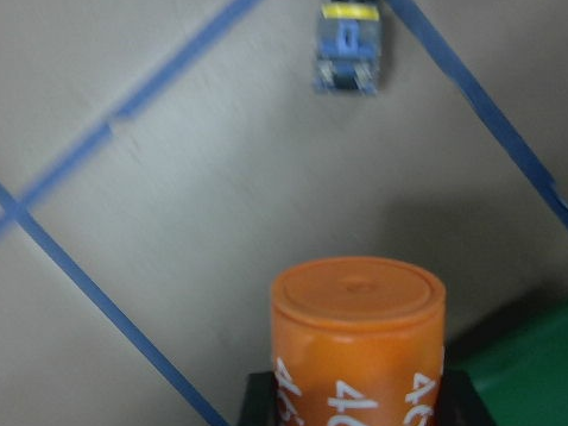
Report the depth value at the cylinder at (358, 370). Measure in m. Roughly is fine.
The depth is 0.13 m.
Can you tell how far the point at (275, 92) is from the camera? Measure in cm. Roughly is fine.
29 cm, roughly.
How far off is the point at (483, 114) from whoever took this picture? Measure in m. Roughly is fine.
Looks like 0.28 m.
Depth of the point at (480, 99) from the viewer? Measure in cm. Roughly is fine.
Depth: 27 cm.
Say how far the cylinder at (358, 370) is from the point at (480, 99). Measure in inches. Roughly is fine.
Around 8 in.
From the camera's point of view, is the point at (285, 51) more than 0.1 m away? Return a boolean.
True
